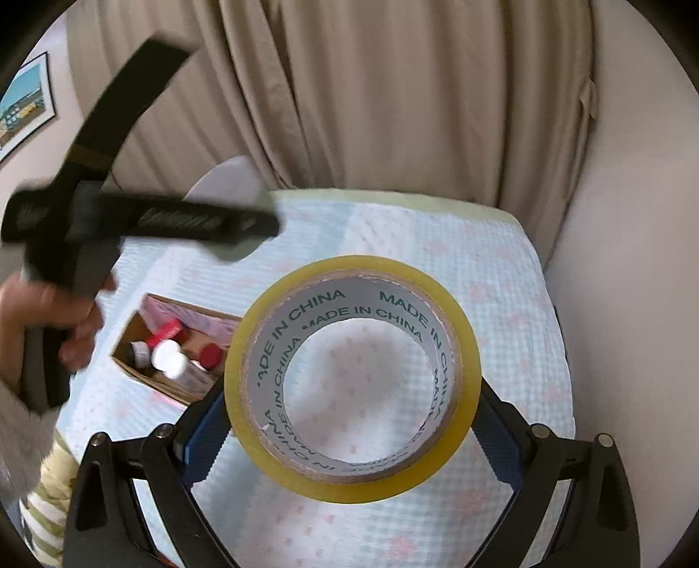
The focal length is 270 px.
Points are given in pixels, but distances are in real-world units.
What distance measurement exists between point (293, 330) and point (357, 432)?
0.313m

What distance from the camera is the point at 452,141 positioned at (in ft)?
1.986

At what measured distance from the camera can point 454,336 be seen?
92 millimetres

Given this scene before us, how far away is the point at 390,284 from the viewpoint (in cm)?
10.3

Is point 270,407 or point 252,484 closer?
point 270,407

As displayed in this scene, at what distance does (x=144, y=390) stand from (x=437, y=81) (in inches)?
37.71

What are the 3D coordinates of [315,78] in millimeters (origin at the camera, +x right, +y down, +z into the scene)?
(-102, -618, 589)

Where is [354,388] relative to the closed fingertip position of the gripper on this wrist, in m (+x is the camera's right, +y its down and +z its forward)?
(0.005, 0.111, 0.278)

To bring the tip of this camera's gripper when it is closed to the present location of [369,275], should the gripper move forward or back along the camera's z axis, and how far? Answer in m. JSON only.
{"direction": "back", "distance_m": 0.025}

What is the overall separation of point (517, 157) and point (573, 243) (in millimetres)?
279

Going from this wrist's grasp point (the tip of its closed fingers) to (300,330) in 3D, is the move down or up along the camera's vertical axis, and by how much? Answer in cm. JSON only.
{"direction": "up", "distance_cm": 2.1}

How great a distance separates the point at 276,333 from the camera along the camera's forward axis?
106 mm

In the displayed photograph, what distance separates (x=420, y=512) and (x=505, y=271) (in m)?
0.488

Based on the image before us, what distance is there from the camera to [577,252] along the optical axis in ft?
1.672

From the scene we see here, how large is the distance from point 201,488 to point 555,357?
0.648 meters

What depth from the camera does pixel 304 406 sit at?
394 millimetres

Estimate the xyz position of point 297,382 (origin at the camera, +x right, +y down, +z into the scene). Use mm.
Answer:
(-88, 145, 422)

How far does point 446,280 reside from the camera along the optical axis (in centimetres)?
52.3

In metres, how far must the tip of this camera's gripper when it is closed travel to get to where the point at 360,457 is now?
0.284

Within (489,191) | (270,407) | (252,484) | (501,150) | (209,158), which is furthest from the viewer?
(209,158)

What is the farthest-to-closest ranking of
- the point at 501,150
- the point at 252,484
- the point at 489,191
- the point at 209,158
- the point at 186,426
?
the point at 209,158, the point at 489,191, the point at 501,150, the point at 252,484, the point at 186,426

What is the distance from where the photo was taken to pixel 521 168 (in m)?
0.595

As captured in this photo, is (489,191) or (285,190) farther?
(285,190)

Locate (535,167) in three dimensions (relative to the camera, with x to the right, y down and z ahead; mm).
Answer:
(522, -357, 572)

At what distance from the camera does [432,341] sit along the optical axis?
105 mm

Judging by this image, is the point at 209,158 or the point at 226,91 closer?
the point at 226,91

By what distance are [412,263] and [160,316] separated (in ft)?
1.866
